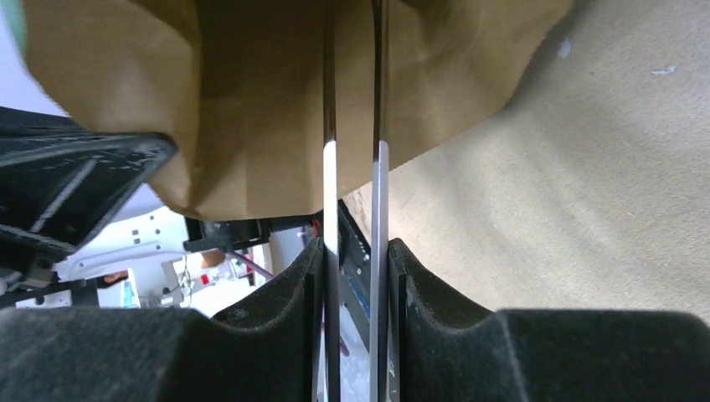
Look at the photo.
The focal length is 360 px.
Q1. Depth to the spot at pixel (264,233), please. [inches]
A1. I'd estimate 17.0 in.

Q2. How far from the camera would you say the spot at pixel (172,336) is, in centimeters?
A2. It's 3.3 cm away.

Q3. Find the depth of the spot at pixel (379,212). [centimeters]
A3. Looks like 13.6 cm.

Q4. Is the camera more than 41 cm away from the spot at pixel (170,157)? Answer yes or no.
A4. no

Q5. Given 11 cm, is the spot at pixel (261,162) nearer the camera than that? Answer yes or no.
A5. no

